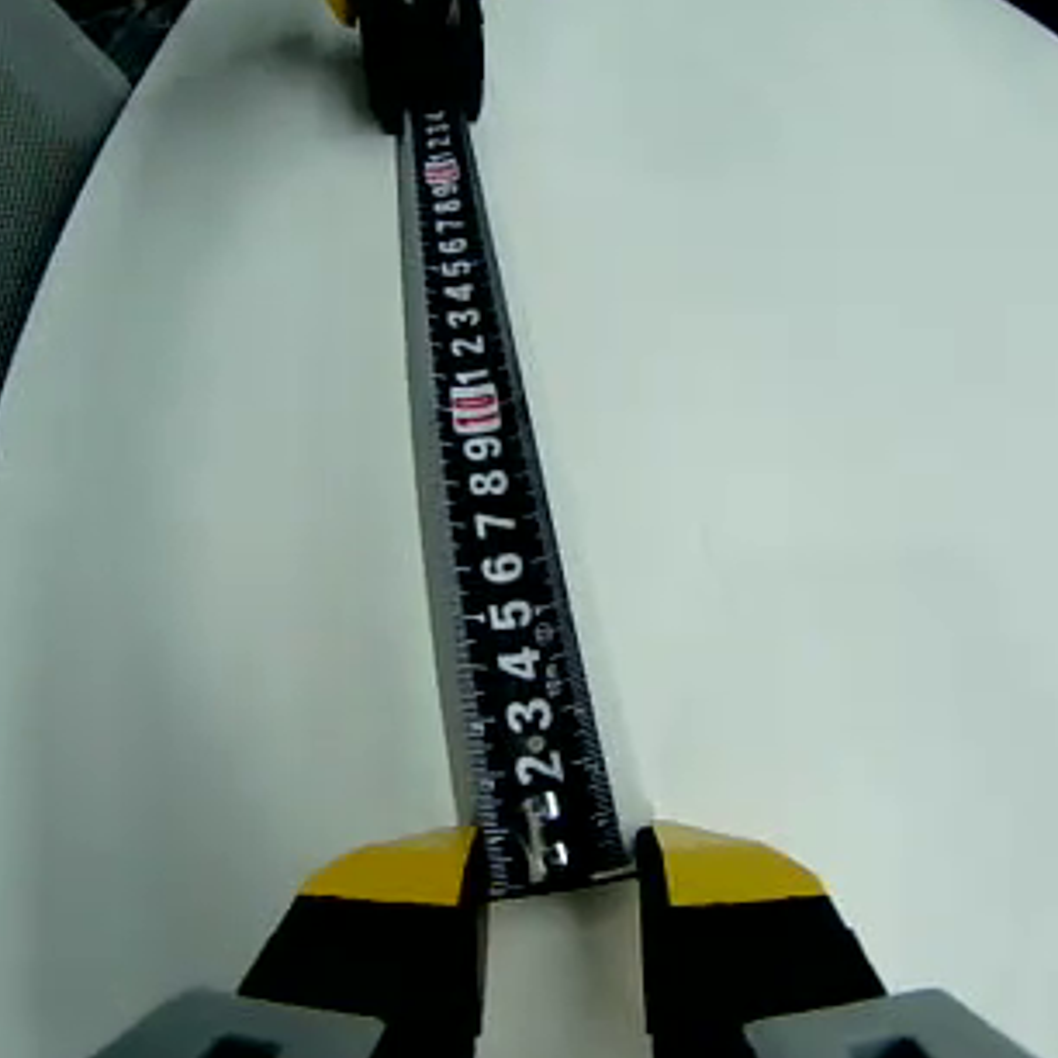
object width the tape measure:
2.7 centimeters
